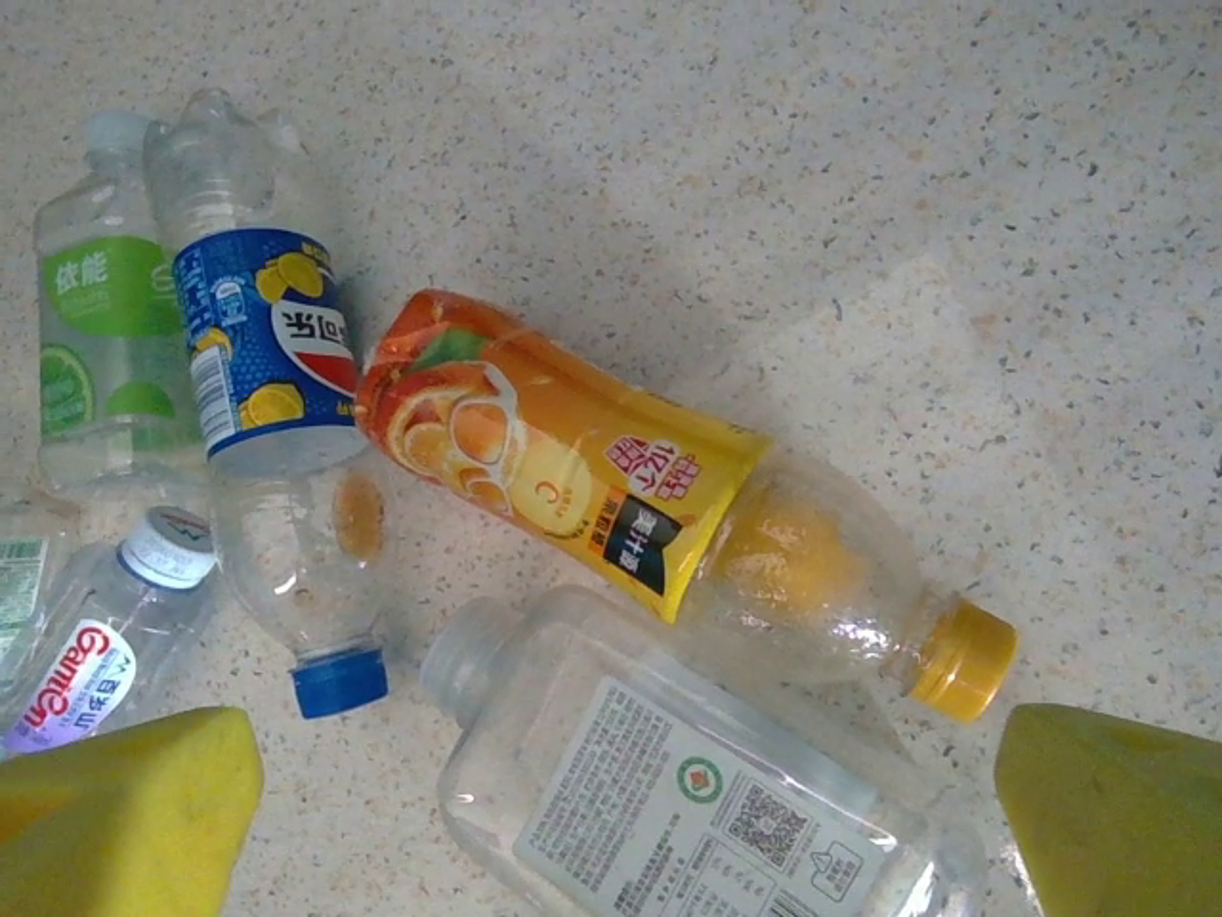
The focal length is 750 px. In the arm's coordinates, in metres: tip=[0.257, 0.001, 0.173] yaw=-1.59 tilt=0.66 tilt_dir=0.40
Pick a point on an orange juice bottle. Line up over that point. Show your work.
Orange juice bottle: pixel (753, 549)
Going straight down, the gripper lands at: (752, 648)
Offset right in the image ≈ 0.003 m
Offset up in the image ≈ 0.026 m
Image right, in the arm's axes = (cos(yaw), sin(yaw)) = (cos(-1.59), sin(-1.59)) = (-0.019, -1.000)
Image up, in the arm's axes = (-sin(yaw), cos(yaw)) = (1.000, -0.019)
Move = offset right * image right + offset up * image up = 0.003 * (-0.019, -1.000) + 0.026 * (1.000, -0.019) = (0.026, -0.003) m
Target = tip + move = (0.257, 0.001) + (0.026, -0.003) = (0.283, -0.002) m
Length of the move = sqrt(0.026^2 + (-0.003)^2) = 0.026 m
Lined up to begin with (within 0.02 m)? 0.026 >= 0.02, so no
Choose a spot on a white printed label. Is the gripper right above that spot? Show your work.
White printed label: pixel (86, 682)
Going straight down, the gripper lands at: (752, 648)
Offset right in the image ≈ -0.247 m
Offset up in the image ≈ -0.019 m
Image right, in the arm's axes = (cos(yaw), sin(yaw)) = (cos(-1.59), sin(-1.59)) = (-0.019, -1.000)
Image up, in the arm's axes = (-sin(yaw), cos(yaw)) = (1.000, -0.019)
Move = offset right * image right + offset up * image up = -0.247 * (-0.019, -1.000) + (-0.019) * (1.000, -0.019) = (-0.014, 0.247) m
Target = tip + move = (0.257, 0.001) + (-0.014, 0.247) = (0.243, 0.248) m
Length of the move = sqrt((-0.014)^2 + 0.247^2) = 0.247 m
Lined up (within 0.02 m)? 0.247 >= 0.02, so no
